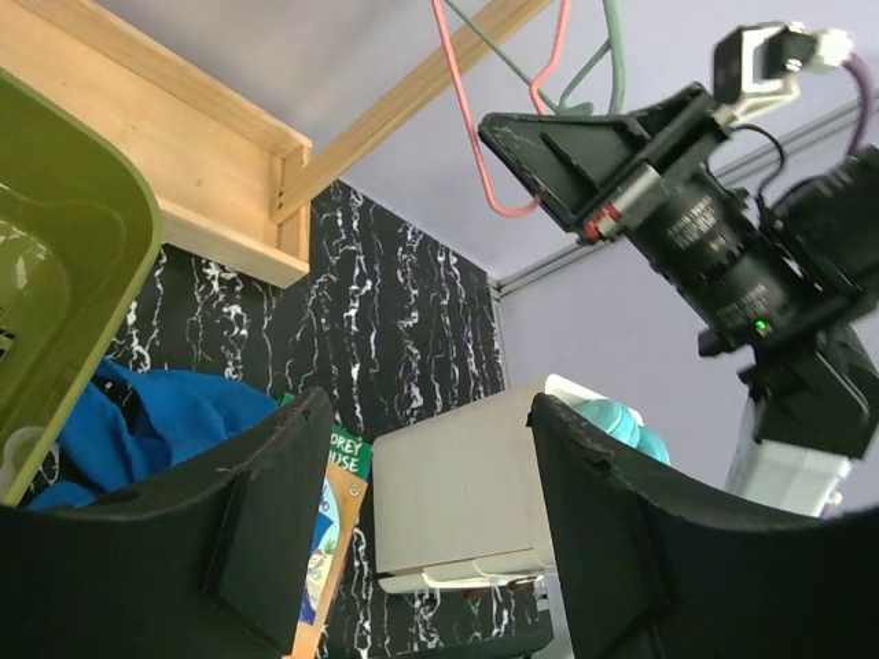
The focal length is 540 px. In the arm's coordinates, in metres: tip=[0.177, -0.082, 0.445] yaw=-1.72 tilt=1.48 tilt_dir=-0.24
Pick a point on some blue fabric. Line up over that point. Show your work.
Blue fabric: pixel (190, 411)
Spot straight below the gripper: (2, 570)
Gap right in the picture: about 0.086 m
Gap up in the picture: about 0.149 m
Picture right, in the arm's axes = (cos(yaw), sin(yaw)) = (cos(-1.72), sin(-1.72)) = (-0.149, -0.989)
Picture up, in the arm's axes = (-sin(yaw), cos(yaw)) = (0.989, -0.149)
Move = gap right * picture right + gap up * picture up = 0.086 * (-0.149, -0.989) + 0.149 * (0.989, -0.149) = (0.135, -0.107) m
Target = tip + move = (0.177, -0.082) + (0.135, -0.107) = (0.312, -0.189) m
Length of the move = sqrt(0.135^2 + (-0.107)^2) = 0.172 m
Lined up to begin with (within 0.02 m)? 0.172 >= 0.02, so no
